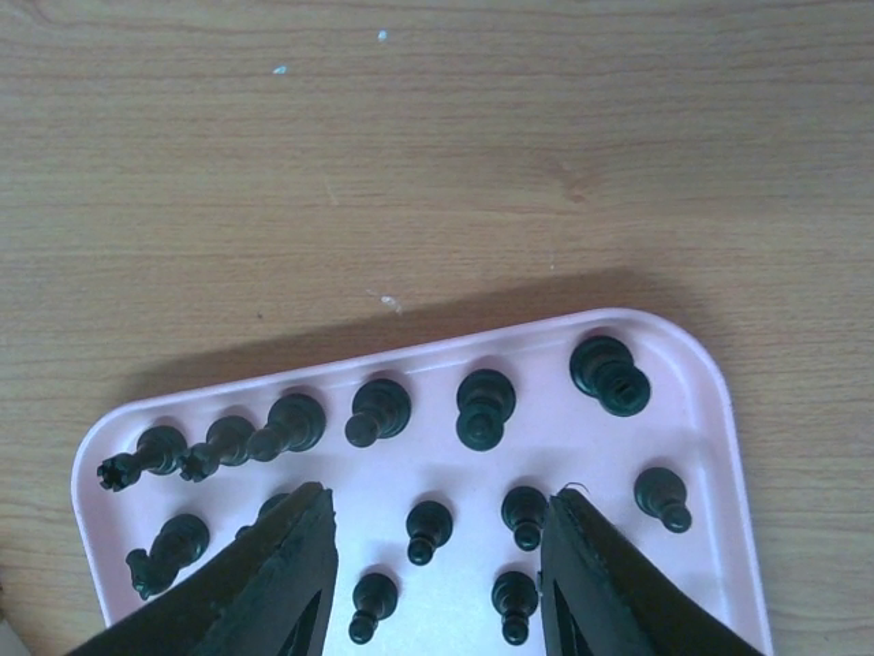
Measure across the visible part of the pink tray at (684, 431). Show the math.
Actual span ~ 22.1 cm
Edge pixels: (71, 485), (743, 481)
Apparent span = sqrt((743 - 71)**2 + (485 - 481)**2) = 672 px
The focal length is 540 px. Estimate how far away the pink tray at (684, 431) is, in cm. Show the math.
Distance = focal length * actual span / apparent span = 540 * 22.1 / 672 = 17.8 cm
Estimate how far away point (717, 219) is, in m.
0.162
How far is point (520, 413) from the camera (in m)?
0.174
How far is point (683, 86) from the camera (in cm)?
16.0
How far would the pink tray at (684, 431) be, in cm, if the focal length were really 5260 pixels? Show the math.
Distance = focal length * actual span / apparent span = 5260 * 22.1 / 672 = 173.0 cm
